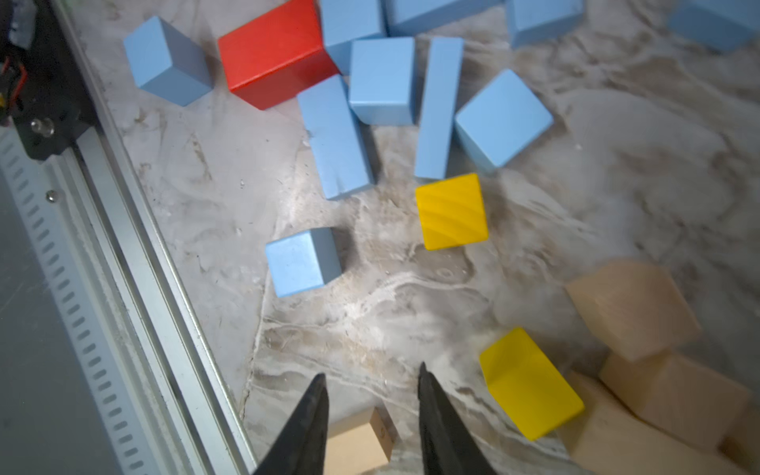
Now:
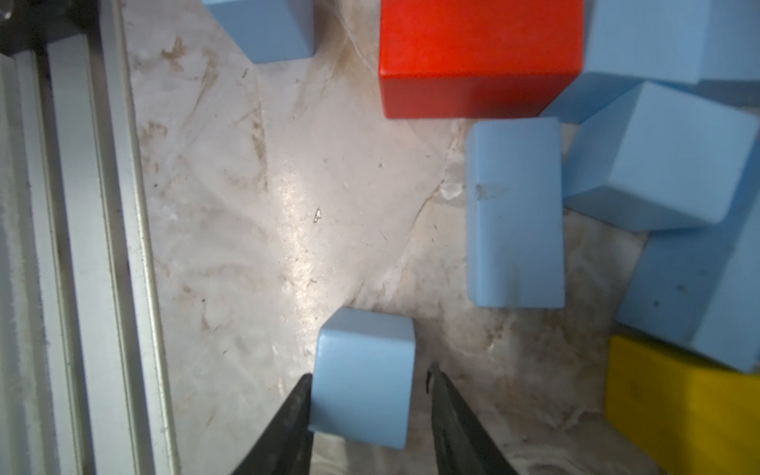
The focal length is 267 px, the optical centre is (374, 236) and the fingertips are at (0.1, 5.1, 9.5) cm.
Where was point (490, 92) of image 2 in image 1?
[302, 73]
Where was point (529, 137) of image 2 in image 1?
[326, 92]
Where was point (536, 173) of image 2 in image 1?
[334, 112]
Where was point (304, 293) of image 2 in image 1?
[248, 231]
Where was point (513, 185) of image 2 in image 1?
[325, 123]
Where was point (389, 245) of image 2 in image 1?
[285, 186]
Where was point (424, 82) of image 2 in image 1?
[256, 84]
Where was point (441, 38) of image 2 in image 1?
[253, 56]
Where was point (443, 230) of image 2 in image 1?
[310, 166]
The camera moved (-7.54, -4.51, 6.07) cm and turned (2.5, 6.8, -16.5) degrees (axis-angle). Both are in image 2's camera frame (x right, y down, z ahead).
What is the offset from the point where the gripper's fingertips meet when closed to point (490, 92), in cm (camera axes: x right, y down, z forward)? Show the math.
Same point in image 1: (302, 73)
Lens distortion: small
With the camera's turn undone = (302, 73) rotated by (-2.5, -6.8, 16.5) degrees = (318, 66)
Parallax in x = 318 - 490 = -172 px
Pixels from centre = 318 - 374 = -56 px
Depth = (focal length * move right - pixels from centre * move ahead) / parallax = (267 * (-7.54) - (-56) * 6.07) / (-172) = (-2013.18 - (-339.92)) / (-172) = -1673.26 / (-172) = 9.7 cm
Right of the camera ~ 4.2 cm
Down from the camera ~ -4.9 cm
Offset = (right, down, depth) - fingertips = (4.2, -4.9, 9.7) - (0.1, 5.1, 9.5) = (4.1, -10.0, 0.2) cm
Would closing now pinch that exact spot? no
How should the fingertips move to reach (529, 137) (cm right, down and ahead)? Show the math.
Same point in image 1: (326, 92)
Lens distortion: small
With the camera's turn undone = (326, 92) rotated by (-2.5, -6.8, 16.5) degrees = (336, 92)
Parallax in x = 336 - 529 = -193 px
Pixels from centre = 336 - 374 = -38 px
Depth = (focal length * move right - pixels from centre * move ahead) / parallax = (267 * (-7.54) - (-38) * 6.07) / (-193) = (-2013.18 - (-230.66)) / (-193) = -1782.52 / (-193) = 9.2 cm
Right of the camera ~ 5.4 cm
Down from the camera ~ -3.2 cm
Offset = (right, down, depth) - fingertips = (5.4, -3.2, 9.2) - (0.1, 5.1, 9.5) = (5.3, -8.3, -0.3) cm
Would closing now pinch that exact spot? no
